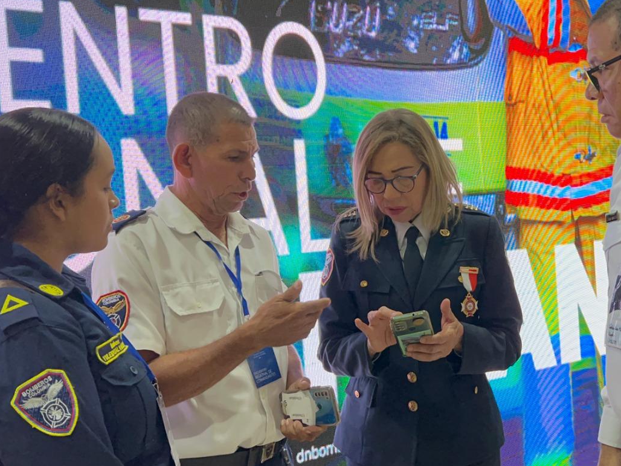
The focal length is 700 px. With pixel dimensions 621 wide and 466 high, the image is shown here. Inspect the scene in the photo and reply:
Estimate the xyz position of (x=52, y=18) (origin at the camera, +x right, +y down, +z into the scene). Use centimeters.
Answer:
(-90, -75, 254)

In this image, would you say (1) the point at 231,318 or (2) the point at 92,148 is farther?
(1) the point at 231,318

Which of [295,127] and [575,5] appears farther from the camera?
[575,5]

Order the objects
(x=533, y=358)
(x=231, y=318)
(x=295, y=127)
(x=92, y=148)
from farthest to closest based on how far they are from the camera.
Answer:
(x=533, y=358) > (x=295, y=127) > (x=231, y=318) > (x=92, y=148)

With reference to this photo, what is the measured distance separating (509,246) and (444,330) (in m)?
1.84

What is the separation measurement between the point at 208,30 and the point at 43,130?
1.59m

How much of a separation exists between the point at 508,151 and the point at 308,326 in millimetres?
2255

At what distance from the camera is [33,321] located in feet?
4.09

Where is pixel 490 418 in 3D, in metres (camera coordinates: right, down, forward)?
(0.56, 0.58, 2.14)

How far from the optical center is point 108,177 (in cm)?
150

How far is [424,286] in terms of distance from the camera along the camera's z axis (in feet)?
7.05

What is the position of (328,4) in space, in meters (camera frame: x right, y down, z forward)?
(0.09, -1.03, 3.15)

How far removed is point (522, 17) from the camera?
3781 mm

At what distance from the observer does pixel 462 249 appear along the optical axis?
2179 millimetres

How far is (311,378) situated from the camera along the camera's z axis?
307 centimetres

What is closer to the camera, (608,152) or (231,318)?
(231,318)

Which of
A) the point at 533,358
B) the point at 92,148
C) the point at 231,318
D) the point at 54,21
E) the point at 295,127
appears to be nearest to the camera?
the point at 92,148

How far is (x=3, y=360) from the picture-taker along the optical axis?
1.21m

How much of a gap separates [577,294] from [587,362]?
0.41m

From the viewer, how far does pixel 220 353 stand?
1.75m

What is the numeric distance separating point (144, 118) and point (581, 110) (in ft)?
8.44

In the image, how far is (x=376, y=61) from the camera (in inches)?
130

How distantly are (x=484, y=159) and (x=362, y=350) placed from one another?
73.4 inches
